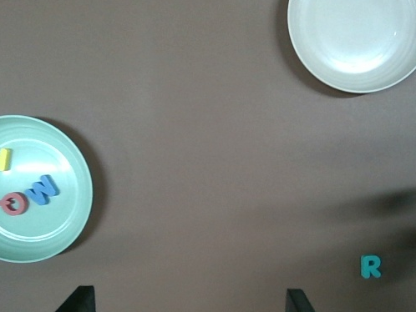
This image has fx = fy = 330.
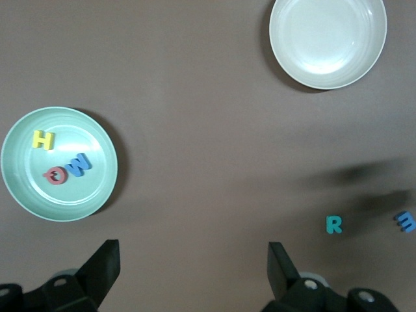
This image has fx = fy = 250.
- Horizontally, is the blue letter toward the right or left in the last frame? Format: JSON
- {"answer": "right"}
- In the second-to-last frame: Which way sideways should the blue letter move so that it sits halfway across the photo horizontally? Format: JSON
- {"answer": "left"}
